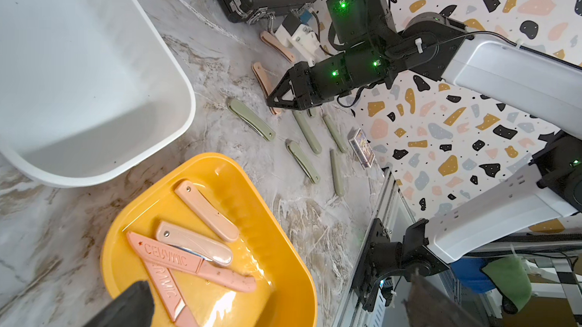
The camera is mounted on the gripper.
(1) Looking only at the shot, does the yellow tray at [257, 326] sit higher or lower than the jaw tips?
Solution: lower
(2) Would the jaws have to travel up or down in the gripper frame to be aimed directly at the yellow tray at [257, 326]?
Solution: down
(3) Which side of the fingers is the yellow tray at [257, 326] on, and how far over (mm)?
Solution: 28 millimetres to the left
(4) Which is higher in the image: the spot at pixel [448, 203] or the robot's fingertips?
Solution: the spot at pixel [448, 203]
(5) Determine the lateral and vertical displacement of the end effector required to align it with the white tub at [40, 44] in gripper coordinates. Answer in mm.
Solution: 230 millimetres to the left, then 58 millimetres up
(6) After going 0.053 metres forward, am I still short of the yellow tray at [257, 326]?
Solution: yes
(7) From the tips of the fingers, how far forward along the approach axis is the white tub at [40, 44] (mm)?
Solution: approx. 200 millimetres
